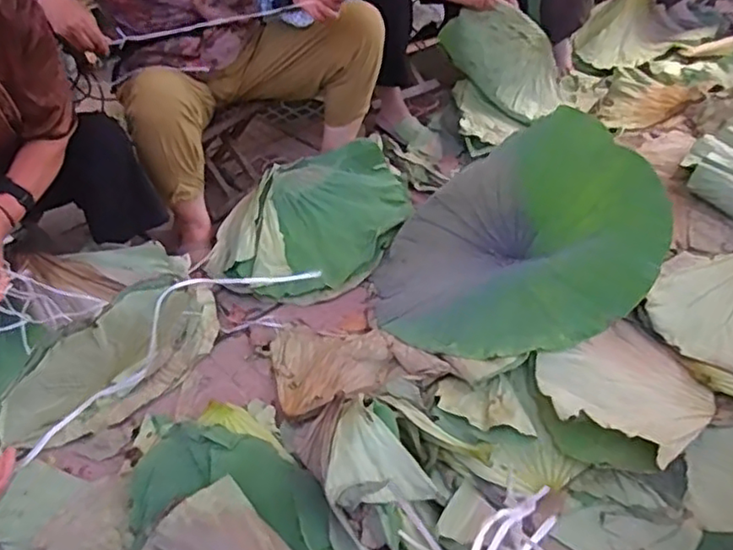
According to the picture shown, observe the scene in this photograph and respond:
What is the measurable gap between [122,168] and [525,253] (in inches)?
34.20

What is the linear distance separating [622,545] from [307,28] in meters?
1.238

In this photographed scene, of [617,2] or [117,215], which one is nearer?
[117,215]

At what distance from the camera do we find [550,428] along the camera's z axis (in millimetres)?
1065

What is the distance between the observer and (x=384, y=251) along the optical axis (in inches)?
60.00

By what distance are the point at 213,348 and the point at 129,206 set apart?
14.02 inches

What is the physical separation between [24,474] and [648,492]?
104.6 cm

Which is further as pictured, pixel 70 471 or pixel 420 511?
pixel 70 471

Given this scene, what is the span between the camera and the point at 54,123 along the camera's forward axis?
1093mm

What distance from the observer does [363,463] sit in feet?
3.000

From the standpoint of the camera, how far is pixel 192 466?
3.273ft

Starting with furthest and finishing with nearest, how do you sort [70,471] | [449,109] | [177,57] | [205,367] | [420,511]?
[449,109] → [177,57] → [205,367] → [70,471] → [420,511]

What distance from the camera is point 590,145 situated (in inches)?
52.04

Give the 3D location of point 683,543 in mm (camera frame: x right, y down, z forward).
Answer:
(477, 407, 1008)

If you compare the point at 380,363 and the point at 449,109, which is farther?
the point at 449,109

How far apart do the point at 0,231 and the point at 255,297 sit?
1.797 ft

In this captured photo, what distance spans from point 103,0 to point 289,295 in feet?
2.651

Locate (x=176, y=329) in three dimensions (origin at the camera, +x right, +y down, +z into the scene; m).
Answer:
(-0.396, 0.115, 1.293)

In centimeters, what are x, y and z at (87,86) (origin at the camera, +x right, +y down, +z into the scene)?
(-65.9, -44.5, 145.0)

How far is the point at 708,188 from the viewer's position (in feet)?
4.680

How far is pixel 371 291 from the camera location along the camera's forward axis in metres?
1.453

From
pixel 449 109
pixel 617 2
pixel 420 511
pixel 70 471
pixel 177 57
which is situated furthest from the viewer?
pixel 617 2

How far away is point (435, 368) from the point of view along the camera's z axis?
1.105 m
